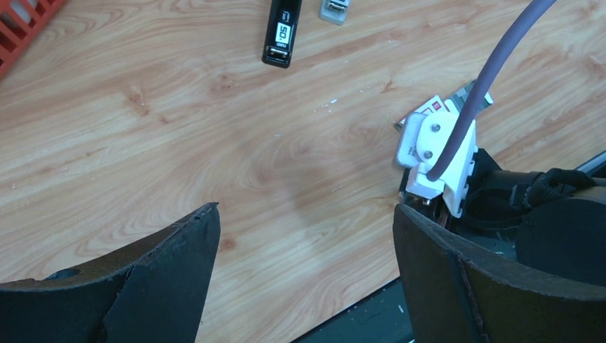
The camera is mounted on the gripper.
From the lens, the surface at (435,207) is about 10.3 inches away.
The camera is separated from the surface at (444,86) by 17.0 inches.
From the look of it, the surface at (250,116) is 14.5 inches from the camera.
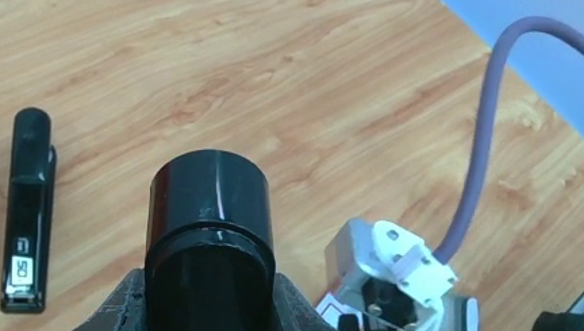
From the lens, the surface at (312,111) is about 24.0 inches away.
The camera is separated from the surface at (508,322) by 21.7 inches.
From the look of it, the surface at (154,138) is 20.6 inches from the camera.
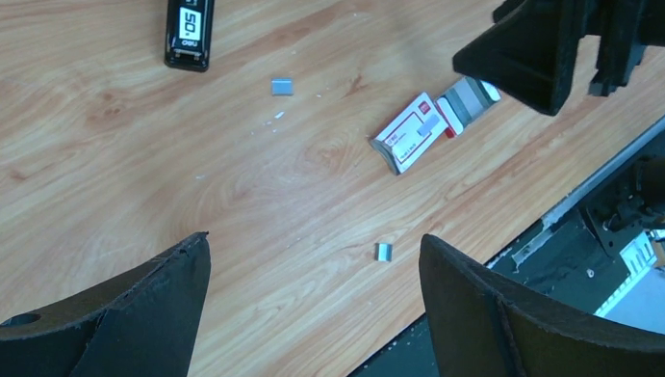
From the lens, the surface at (231,104) is about 12.6 inches away.
The camera is separated from the surface at (523,338) by 3.0 inches.
From the look of it, the surface at (517,268) is 16.1 inches from the camera.
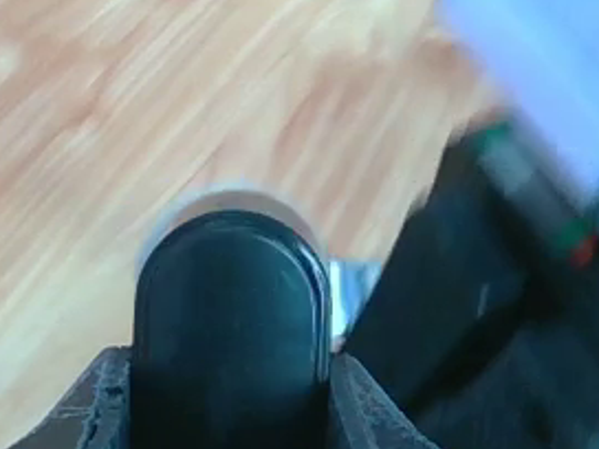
From the lens, the surface at (172,12) is about 19.8 inches away.
The camera is separated from the surface at (478,302) by 5.9 inches.
From the look of it, the surface at (62,419) is 4.3 inches from the camera.
